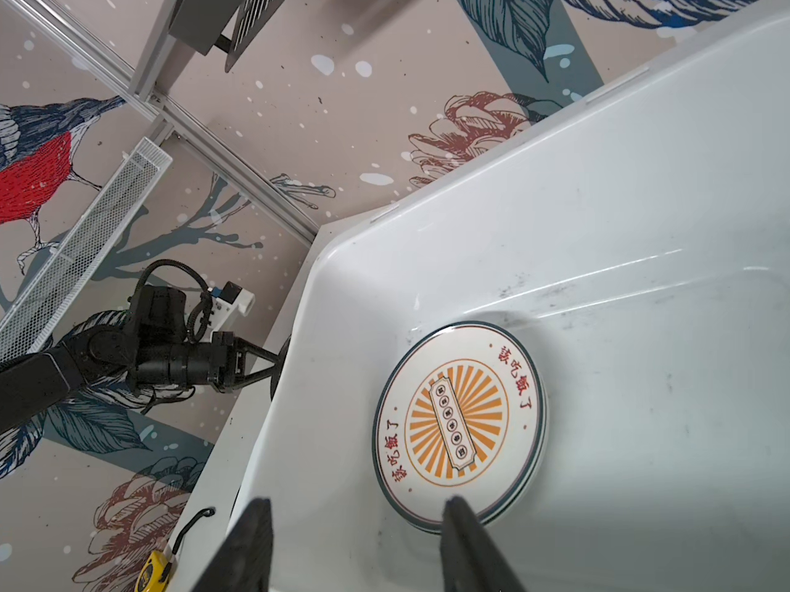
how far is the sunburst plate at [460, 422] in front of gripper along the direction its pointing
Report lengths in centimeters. The sunburst plate at [460, 422]: 22.1 cm.
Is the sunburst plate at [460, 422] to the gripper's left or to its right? right
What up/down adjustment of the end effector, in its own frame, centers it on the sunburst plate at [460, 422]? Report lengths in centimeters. The gripper should go 19.3 cm down.
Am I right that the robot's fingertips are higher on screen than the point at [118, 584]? Yes.
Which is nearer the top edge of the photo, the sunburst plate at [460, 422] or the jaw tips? The sunburst plate at [460, 422] is nearer the top of the photo than the jaw tips.
